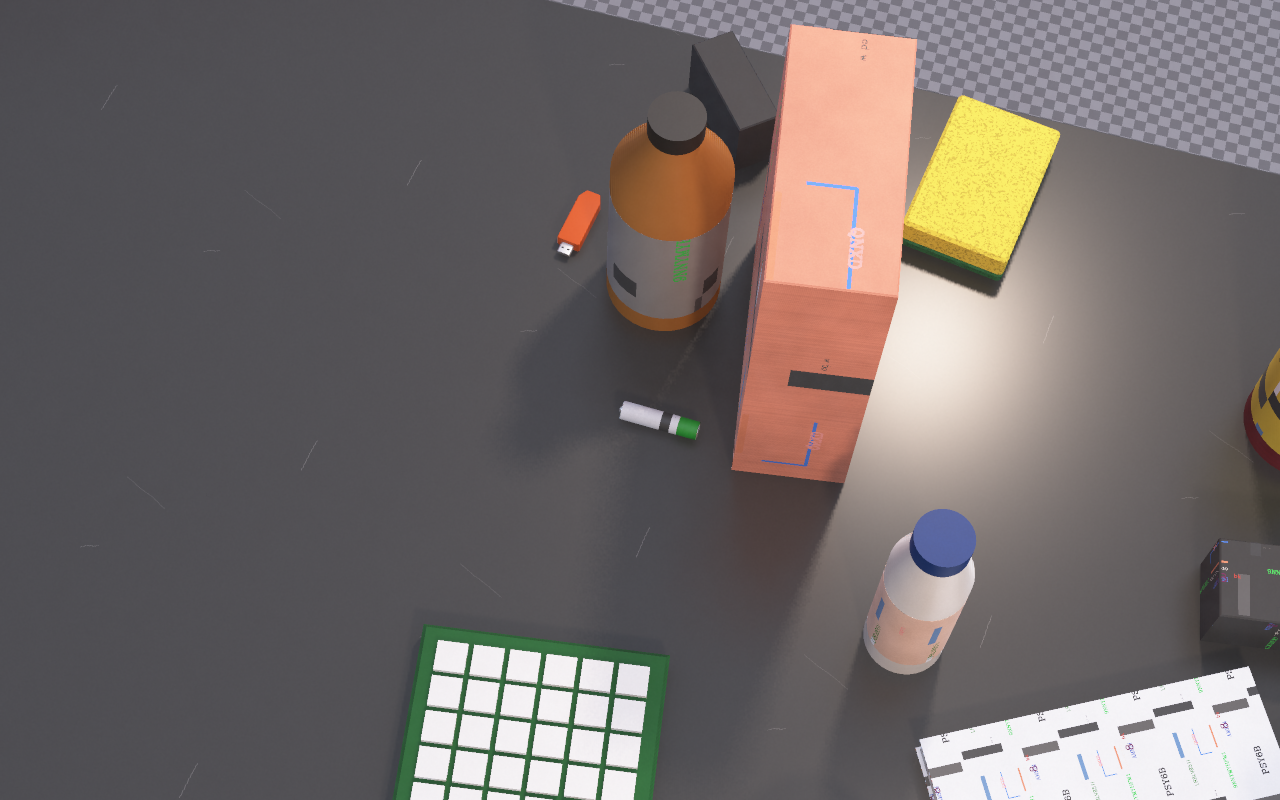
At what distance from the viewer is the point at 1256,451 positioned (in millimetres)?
1190

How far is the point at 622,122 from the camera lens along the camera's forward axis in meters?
1.27

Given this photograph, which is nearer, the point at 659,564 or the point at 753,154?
the point at 659,564

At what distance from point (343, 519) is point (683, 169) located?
0.27m

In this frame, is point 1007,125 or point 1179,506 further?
point 1007,125

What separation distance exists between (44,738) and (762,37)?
4.327ft

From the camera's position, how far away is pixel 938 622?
105.6 centimetres

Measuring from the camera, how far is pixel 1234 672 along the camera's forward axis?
111.6 cm

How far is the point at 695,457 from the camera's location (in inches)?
46.36

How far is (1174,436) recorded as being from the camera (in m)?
1.19

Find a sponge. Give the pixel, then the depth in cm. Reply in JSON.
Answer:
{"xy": [979, 187], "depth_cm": 123.2}

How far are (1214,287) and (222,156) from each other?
58.3cm

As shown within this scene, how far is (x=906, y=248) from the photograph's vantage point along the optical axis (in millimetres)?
1241

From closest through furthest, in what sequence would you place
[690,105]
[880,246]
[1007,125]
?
[880,246], [690,105], [1007,125]

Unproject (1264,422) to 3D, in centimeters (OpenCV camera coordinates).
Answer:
(34.2, 1.2, 116.8)

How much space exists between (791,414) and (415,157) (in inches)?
11.84

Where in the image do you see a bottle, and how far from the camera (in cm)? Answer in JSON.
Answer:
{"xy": [668, 216], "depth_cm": 110.3}

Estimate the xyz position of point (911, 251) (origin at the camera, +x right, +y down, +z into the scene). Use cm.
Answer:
(15.8, -8.6, 124.0)

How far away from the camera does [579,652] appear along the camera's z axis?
111.1 cm
